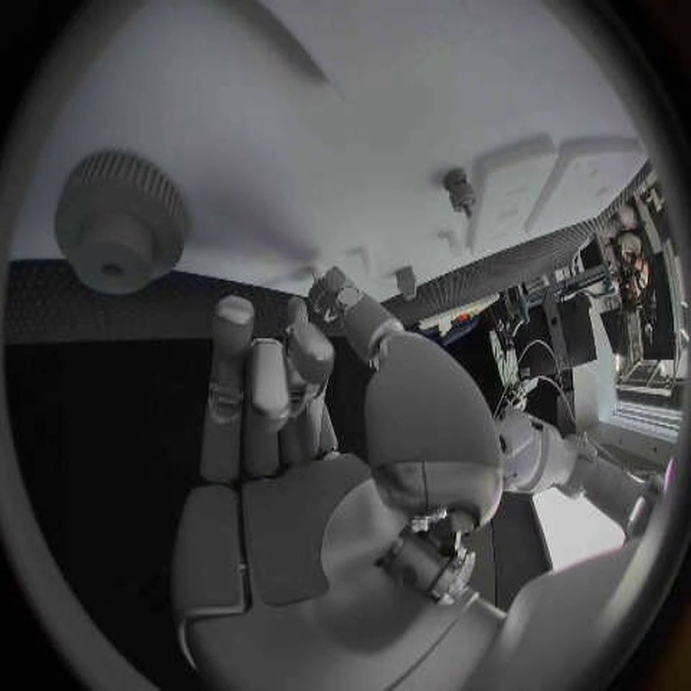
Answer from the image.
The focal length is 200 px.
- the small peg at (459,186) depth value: 76 mm
